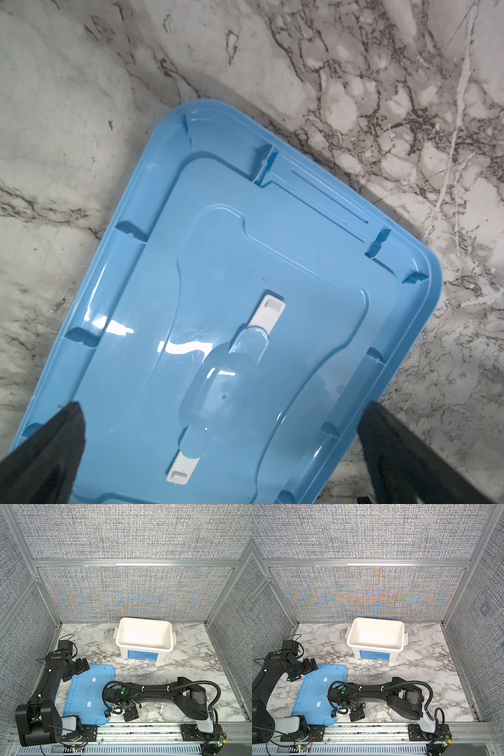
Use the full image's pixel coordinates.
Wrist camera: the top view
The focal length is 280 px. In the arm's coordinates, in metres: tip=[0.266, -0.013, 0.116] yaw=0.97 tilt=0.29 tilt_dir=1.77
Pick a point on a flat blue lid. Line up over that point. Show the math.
Flat blue lid: at (241, 262)
Going straight down, the gripper lands at: (186, 297)
Offset right in the picture ≈ 0.040 m
Offset up in the picture ≈ 0.021 m
Picture right, in the arm's axes = (cos(yaw), sin(yaw)) = (cos(0.97), sin(0.97)) = (0.565, 0.825)
Picture up, in the arm's axes = (-sin(yaw), cos(yaw)) = (-0.825, 0.565)
Move = offset right * picture right + offset up * picture up = 0.040 * (0.565, 0.825) + 0.021 * (-0.825, 0.565) = (0.005, 0.045) m
Target = tip + move = (0.266, -0.013) + (0.005, 0.045) = (0.271, 0.032) m
Length of the move = sqrt(0.005^2 + 0.045^2) = 0.045 m
Lined up already (within 0.02 m)? 0.045 >= 0.02, so no
